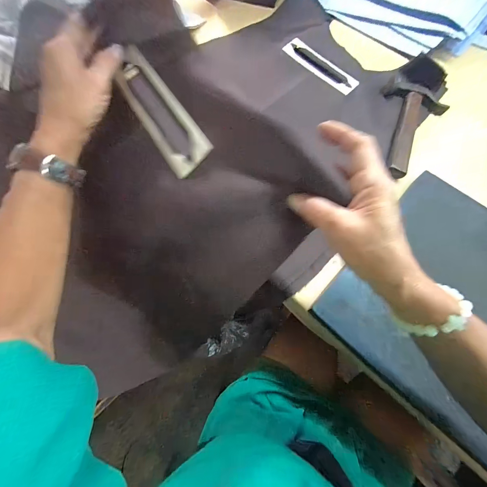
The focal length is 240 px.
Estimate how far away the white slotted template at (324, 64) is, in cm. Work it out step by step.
Edges: (287, 43), (353, 90)
Physical span ≈ 15.1 cm
Apparent span = √((353 - 287)² + (90 - 43)²) = 81 px
Distance = focal length · physical span / apparent span = 240 · 15.1 / 81 = 44.7 cm
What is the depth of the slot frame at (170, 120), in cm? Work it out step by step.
Edges: (123, 48), (207, 156)
Physical span ≈ 13.8 cm
Apparent span = √((207 - 123)² + (156 - 48)²) = 137 px
Distance = focal length · physical span / apparent span = 240 · 13.8 / 137 = 24.2 cm
